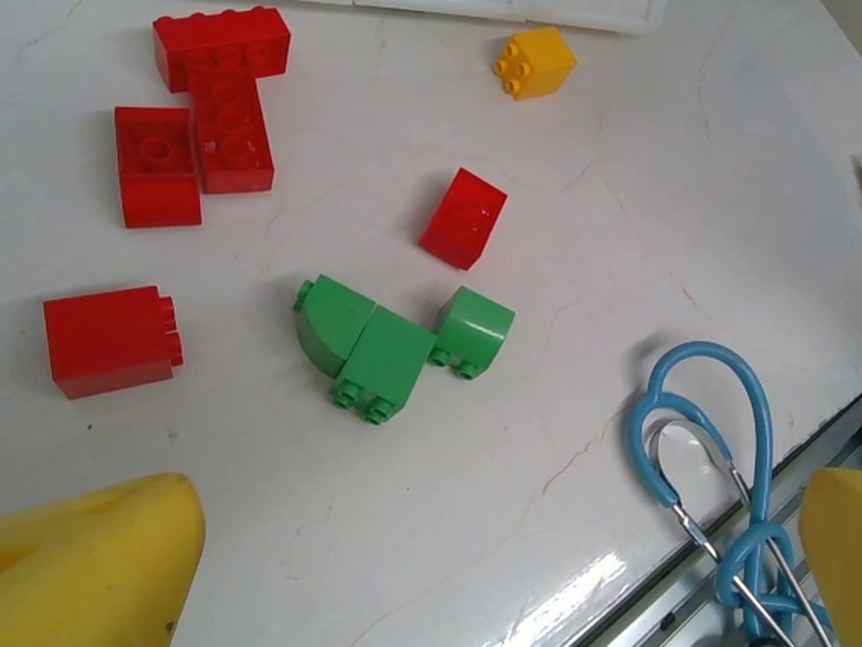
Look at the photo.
(1) Which border of the frame, left or right, lies nearest the small red plastic lego at pixel x=158, y=165?
Solution: left
(2) After a 180-degree roll of the camera about its lens axis, is the green block at pixel x=474, y=325 pictured to the right or left of the small red plastic lego at pixel x=158, y=165?
Solution: left
(3) Rejecting the object shown higher in the frame, which of the small red plastic lego at pixel x=158, y=165 or the green block at pixel x=474, y=325 would be chosen?
Solution: the green block
